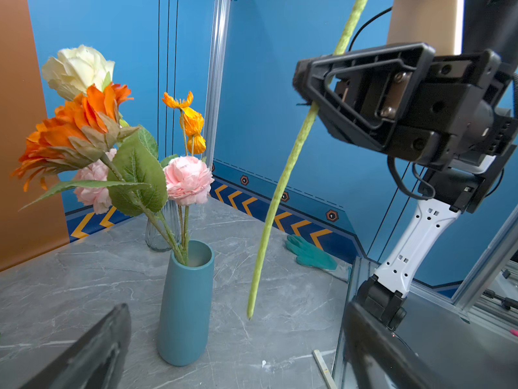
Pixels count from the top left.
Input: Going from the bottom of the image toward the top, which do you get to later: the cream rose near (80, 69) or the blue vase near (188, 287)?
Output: the cream rose
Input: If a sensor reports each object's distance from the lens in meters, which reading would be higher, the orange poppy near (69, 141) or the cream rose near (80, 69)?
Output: the cream rose
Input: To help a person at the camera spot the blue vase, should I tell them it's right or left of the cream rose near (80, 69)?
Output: right
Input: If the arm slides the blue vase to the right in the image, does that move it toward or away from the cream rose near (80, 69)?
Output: away from
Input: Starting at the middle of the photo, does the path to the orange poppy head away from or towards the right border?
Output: away from
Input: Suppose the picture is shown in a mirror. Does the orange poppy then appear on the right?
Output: yes
